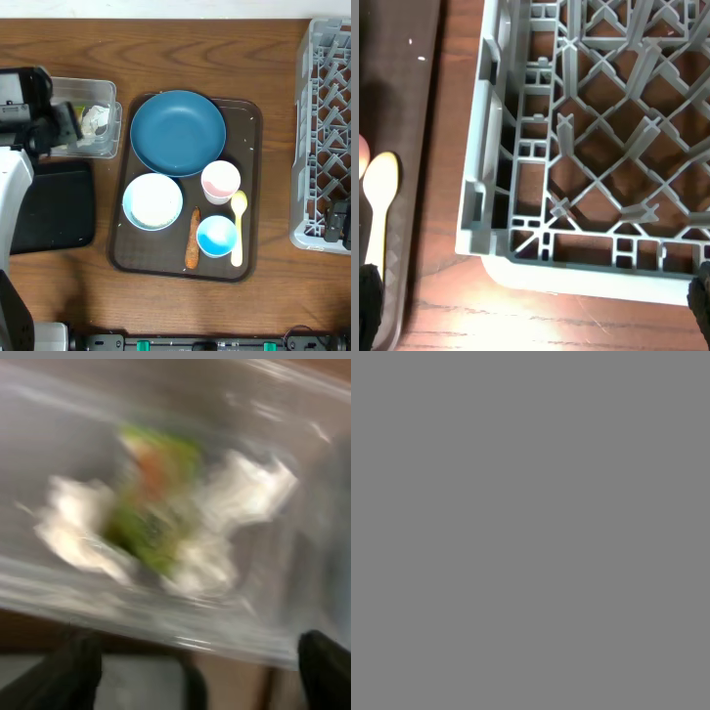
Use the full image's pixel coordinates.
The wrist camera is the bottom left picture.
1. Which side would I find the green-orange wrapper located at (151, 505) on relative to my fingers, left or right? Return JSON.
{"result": "left"}
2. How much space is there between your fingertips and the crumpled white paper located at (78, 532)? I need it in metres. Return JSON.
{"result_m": 0.130}
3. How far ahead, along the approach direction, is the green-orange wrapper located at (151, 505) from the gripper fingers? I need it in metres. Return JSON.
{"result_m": 0.108}
